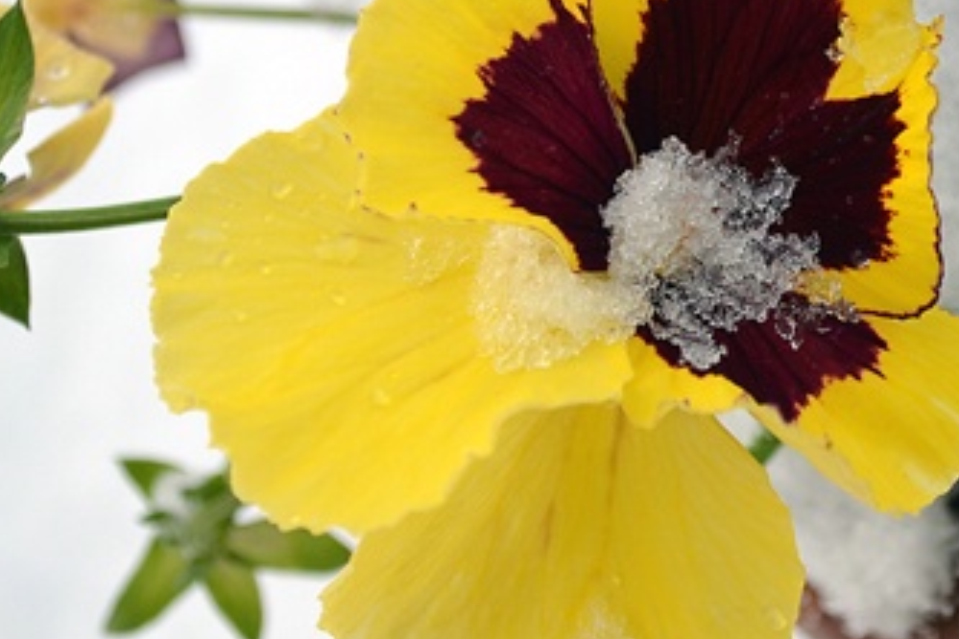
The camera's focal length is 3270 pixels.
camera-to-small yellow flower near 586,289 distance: 22.8 centimeters.
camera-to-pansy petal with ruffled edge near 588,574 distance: 23.2 centimeters.
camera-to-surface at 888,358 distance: 23.4 centimeters.
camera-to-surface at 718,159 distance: 24.0 centimeters.
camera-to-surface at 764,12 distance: 23.6 centimeters.
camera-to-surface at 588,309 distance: 22.6 centimeters.
